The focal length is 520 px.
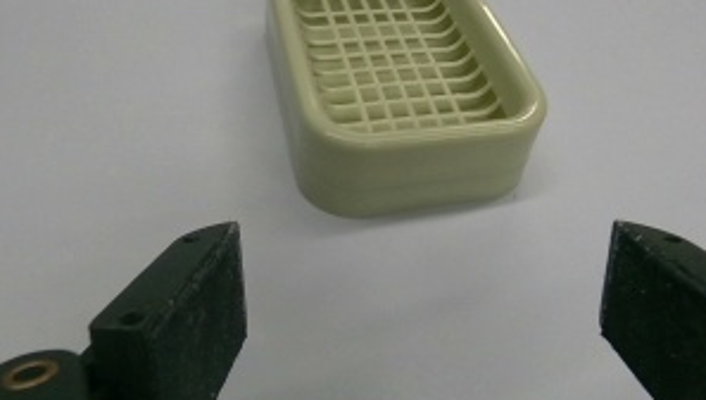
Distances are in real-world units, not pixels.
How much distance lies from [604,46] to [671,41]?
40 millimetres

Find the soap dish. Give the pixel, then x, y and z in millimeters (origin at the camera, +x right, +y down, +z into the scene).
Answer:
(402, 72), at (20, -51, 209)

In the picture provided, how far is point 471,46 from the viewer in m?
0.21

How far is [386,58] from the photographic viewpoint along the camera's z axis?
211mm

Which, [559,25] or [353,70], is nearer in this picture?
[353,70]

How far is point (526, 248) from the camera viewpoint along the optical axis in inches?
6.96

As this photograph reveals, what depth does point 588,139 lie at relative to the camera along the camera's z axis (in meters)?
0.21

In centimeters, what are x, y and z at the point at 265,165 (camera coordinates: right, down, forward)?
(-3.2, -1.2, 19.2)

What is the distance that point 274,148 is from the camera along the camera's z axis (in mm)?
197

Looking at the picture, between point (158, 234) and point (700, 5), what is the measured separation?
1.018ft

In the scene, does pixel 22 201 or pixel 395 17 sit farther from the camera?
pixel 395 17

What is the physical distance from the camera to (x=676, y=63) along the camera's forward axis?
9.93 inches

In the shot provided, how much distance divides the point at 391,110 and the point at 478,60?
45 mm

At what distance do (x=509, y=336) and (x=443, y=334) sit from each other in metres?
0.02

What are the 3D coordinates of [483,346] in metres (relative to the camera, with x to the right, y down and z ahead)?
(0.040, 0.044, 0.153)

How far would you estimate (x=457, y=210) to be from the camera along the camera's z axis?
0.18m

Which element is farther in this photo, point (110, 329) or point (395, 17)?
point (395, 17)

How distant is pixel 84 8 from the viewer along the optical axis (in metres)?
0.24
